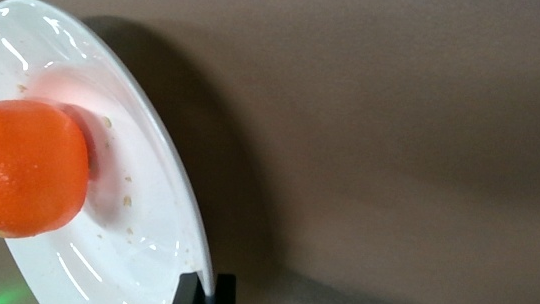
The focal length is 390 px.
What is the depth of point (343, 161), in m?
0.129
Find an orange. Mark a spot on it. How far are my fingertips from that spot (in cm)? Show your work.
Where the fingertips would meet: pixel (210, 298), depth: about 16.4 cm
Orange: pixel (23, 167), depth: about 18.5 cm
Ahead = object depth - fingertip depth = 18.5 - 16.4 = 2.1 cm
Right of the fingertips: about -9.1 cm
Down from the fingertips: about -5.5 cm
Total distance = sqrt(ahead^2 + right^2 + down^2) = sqrt(2.1^2 + (-9.1)^2 + (-5.5)^2) = 10.8 cm
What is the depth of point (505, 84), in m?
0.095
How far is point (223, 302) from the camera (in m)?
0.135
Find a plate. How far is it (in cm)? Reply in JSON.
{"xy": [129, 246], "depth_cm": 22.0}
